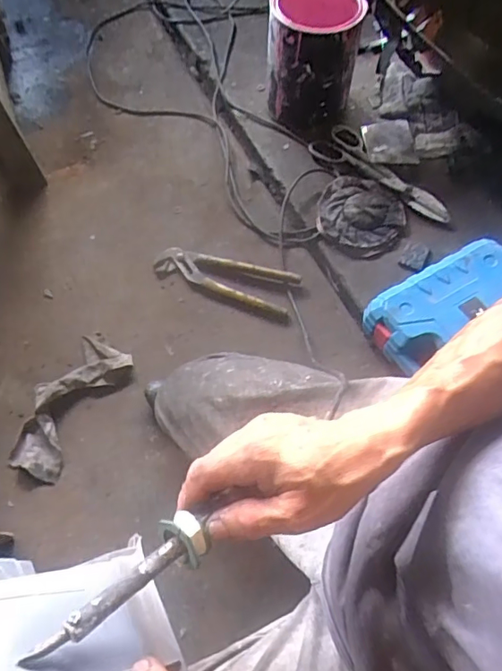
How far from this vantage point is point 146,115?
105.9cm

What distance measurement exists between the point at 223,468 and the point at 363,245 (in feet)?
2.10

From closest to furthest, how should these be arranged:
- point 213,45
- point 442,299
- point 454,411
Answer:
point 454,411 → point 442,299 → point 213,45

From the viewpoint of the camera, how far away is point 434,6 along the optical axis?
0.95m

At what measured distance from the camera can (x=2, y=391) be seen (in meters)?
0.79

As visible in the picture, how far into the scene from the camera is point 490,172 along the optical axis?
93.2 cm

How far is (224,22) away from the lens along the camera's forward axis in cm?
115.4

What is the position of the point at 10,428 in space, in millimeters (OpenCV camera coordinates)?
(-353, 136, 769)

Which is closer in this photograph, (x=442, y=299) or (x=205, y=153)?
(x=442, y=299)

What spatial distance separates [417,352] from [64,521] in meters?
0.53

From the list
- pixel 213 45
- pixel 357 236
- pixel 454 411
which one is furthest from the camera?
pixel 213 45

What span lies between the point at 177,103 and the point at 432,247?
1.885 ft

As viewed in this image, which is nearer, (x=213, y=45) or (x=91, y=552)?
(x=91, y=552)

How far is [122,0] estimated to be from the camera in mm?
1189

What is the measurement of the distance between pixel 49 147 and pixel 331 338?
2.144 feet

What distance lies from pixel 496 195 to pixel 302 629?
762mm

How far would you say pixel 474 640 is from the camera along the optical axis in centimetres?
32.0

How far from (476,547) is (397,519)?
0.10 m

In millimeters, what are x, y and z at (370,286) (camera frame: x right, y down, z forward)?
(195, -80, 870)

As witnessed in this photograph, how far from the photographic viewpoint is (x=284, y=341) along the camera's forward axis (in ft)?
2.77

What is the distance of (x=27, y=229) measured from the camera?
3.002 ft

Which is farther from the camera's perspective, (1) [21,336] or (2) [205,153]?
(2) [205,153]

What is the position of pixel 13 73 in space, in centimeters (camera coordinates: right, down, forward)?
(-50.7, -56.1, 112.3)
